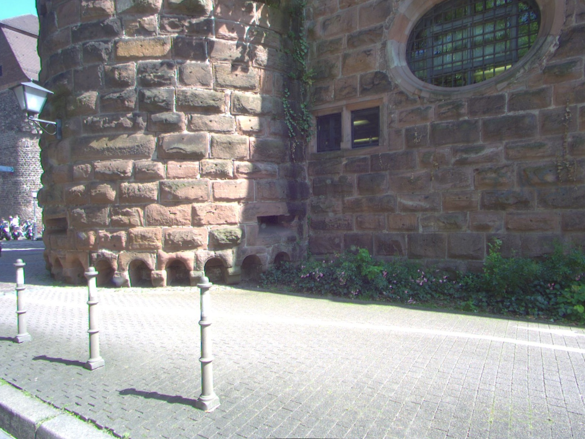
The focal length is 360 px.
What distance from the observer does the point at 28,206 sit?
117 ft

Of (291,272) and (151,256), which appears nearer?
(151,256)

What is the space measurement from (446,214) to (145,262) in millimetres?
5850

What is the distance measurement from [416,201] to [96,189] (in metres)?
6.11

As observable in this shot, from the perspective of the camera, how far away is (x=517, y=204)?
598cm

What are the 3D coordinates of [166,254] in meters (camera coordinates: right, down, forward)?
(-2.36, 0.63, 6.78)

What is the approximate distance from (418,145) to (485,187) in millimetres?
1392

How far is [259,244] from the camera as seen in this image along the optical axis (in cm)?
732

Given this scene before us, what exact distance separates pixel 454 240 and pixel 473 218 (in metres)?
0.49

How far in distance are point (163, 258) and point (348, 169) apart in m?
4.07

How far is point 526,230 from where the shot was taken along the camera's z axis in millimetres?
5921

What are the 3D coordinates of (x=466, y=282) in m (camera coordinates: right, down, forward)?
(2.89, 1.01, 5.88)

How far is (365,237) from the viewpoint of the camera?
7.44 m

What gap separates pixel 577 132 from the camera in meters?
5.56

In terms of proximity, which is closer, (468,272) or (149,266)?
(468,272)

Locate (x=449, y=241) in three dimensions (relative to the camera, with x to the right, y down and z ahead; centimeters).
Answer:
(290, 39, 657)

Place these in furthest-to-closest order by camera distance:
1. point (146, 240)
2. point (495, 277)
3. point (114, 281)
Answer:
point (114, 281) → point (146, 240) → point (495, 277)

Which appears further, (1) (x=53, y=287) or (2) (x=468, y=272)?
(1) (x=53, y=287)

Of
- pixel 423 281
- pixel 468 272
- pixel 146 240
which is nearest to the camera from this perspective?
pixel 423 281

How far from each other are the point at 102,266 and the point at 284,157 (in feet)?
13.8

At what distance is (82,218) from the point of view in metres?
7.00

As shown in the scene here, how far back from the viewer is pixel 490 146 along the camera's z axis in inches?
244

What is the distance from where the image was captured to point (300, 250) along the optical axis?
793cm
